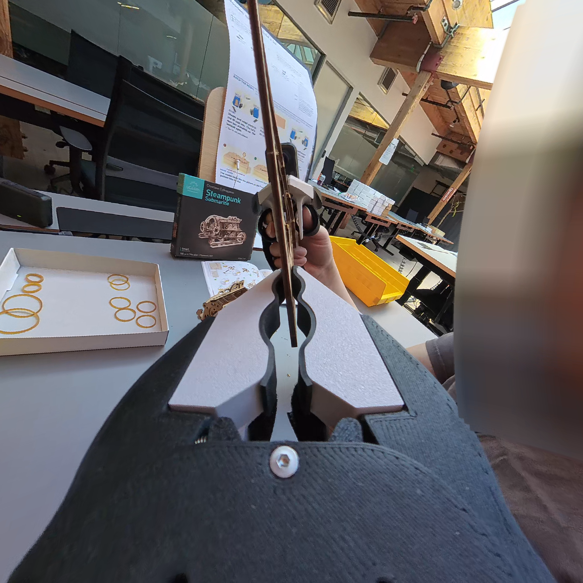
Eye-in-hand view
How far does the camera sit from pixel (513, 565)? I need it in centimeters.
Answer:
4.1 cm.
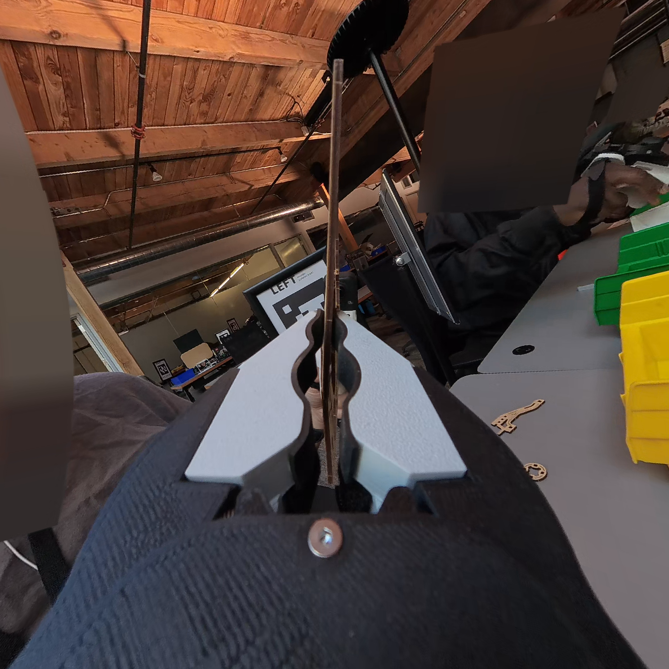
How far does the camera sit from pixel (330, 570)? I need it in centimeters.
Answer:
4.6 cm.
